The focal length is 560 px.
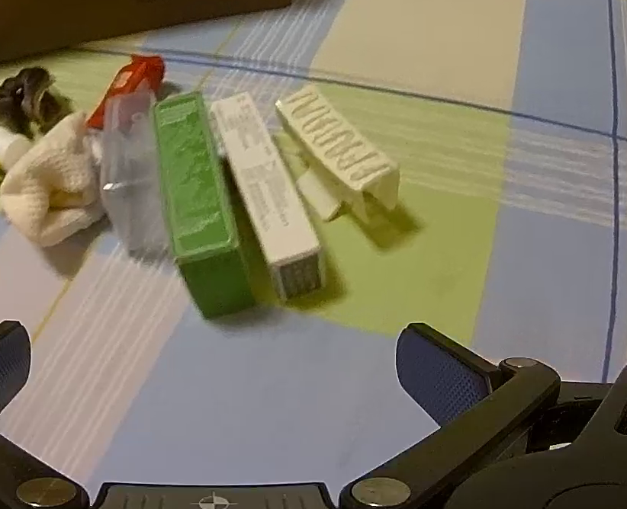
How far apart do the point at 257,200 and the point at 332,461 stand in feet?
0.441

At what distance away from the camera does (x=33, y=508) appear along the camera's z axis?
53mm

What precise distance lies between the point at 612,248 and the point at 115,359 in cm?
27.9

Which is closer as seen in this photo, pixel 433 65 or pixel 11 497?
pixel 11 497

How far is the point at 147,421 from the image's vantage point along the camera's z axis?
0.876 feet

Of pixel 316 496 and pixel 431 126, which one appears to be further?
pixel 431 126

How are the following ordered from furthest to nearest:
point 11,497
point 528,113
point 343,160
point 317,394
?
point 528,113, point 343,160, point 317,394, point 11,497

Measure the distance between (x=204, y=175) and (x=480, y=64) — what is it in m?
0.220

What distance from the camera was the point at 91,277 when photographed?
0.313 m

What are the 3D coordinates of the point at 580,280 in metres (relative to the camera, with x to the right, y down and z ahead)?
(0.145, 0.017, 0.284)

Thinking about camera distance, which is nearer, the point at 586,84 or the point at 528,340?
the point at 528,340

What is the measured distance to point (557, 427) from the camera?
0.086 m

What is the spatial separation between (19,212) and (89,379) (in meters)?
0.105

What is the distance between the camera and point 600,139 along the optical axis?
330 millimetres

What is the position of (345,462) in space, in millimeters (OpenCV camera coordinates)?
(17, 96, 251)

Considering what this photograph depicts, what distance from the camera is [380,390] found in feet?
0.877

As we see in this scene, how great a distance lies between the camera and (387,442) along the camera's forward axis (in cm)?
25.4

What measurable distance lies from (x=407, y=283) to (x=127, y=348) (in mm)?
151

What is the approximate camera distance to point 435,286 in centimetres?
29.3

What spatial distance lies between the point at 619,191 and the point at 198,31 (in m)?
0.337

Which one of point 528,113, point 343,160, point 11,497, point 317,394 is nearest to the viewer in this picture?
point 11,497

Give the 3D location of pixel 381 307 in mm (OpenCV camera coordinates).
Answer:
(35, 27, 291)

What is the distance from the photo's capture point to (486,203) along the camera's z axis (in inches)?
12.45
